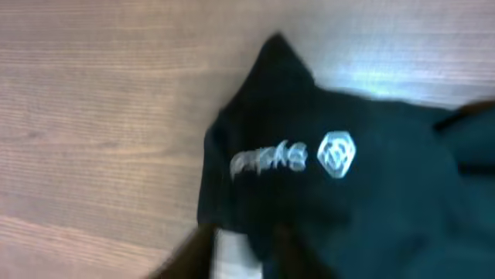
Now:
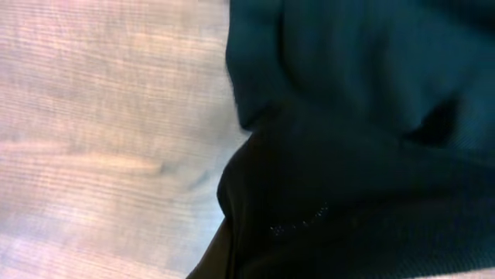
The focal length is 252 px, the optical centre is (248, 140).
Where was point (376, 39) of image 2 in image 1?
out of view
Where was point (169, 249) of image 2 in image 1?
out of view
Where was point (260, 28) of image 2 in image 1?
out of view
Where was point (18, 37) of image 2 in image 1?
out of view
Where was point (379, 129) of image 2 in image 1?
out of view
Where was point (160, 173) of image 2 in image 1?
out of view
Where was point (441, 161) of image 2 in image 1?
out of view
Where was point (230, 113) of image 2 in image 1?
out of view
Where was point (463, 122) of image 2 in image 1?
out of view
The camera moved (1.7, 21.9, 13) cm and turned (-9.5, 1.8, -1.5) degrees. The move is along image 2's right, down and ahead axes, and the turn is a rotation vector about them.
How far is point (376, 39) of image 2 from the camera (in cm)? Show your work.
Match in image 1: out of view, so can't triangulate
Depth: about 16.7 cm
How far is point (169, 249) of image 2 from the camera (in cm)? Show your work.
Match in image 1: out of view, so can't triangulate
Depth: about 24.9 cm
